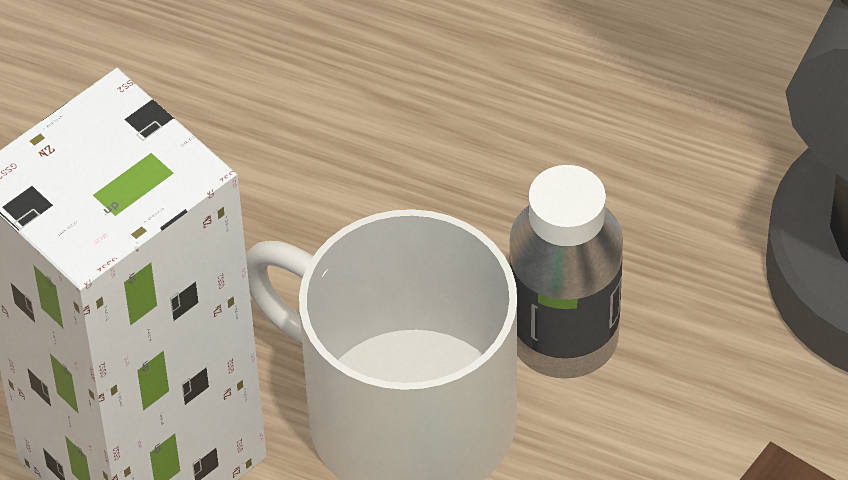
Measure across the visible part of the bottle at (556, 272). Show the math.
Real size ≈ 4.3 cm
Edges: (512, 272), (621, 272)
Apparent size = 621 - 512 = 109 px
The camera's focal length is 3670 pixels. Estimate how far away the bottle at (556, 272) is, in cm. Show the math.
Depth = focal length × real size / apparent size = 3670 × 4.3 / 109 = 144.8 cm
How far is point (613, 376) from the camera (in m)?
1.501
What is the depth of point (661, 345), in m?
1.509
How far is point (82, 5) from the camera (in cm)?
162.0
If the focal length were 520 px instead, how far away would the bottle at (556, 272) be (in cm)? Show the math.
Depth = focal length × real size / apparent size = 520 × 4.3 / 109 = 20.5 cm
